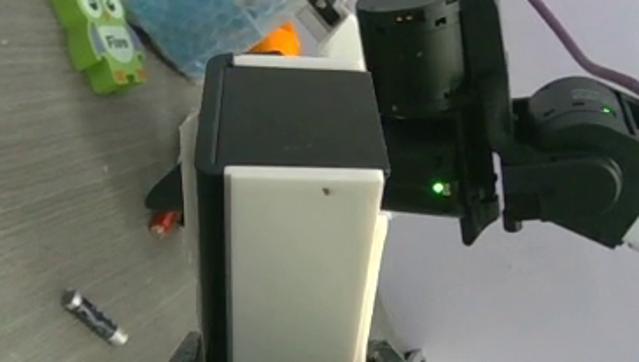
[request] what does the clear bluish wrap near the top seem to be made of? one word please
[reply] plastic
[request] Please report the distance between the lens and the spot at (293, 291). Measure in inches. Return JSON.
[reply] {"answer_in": 3.8}
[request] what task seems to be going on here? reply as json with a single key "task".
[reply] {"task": "a robot arm seems to be picking up or sorting small items on a table"}
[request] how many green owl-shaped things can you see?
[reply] there's just one green owl-shaped thing.
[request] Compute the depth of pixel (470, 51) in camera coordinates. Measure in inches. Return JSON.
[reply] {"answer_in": 14.6}
